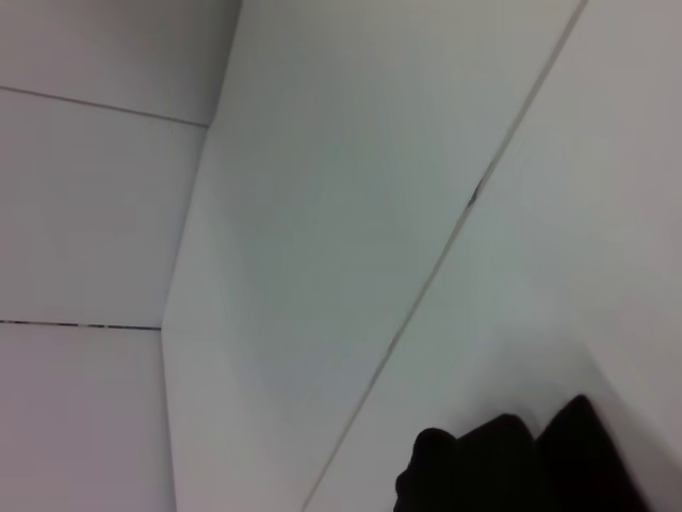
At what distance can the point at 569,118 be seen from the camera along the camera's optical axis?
10.96 inches

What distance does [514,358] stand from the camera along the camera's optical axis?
298 millimetres

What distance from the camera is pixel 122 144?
939 mm

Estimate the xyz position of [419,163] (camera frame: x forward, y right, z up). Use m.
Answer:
(0.391, 0.044, 0.057)

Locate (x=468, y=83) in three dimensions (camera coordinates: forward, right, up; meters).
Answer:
(0.352, 0.066, 0.094)

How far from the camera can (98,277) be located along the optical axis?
1071 millimetres

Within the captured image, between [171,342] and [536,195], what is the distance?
2.918 feet

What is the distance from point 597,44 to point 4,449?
0.945 meters

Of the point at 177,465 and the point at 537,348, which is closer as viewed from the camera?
the point at 537,348

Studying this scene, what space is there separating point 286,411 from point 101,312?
26.22 inches

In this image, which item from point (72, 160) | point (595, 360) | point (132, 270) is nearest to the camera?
point (595, 360)

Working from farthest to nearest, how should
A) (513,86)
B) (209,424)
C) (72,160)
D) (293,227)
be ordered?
(72,160) > (209,424) > (293,227) > (513,86)

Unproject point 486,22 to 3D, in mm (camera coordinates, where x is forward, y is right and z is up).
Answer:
(341, 73, 123)

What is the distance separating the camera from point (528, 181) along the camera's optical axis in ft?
0.981

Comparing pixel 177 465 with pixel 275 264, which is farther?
pixel 177 465

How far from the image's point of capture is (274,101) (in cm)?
67.5

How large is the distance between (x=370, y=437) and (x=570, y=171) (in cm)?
22.5

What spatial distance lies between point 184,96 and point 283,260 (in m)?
0.427

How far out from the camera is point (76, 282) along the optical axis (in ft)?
3.492

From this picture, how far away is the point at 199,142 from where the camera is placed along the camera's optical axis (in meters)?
0.975

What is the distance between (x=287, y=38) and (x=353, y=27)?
6.58 inches

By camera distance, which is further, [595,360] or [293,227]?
[293,227]

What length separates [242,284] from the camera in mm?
726
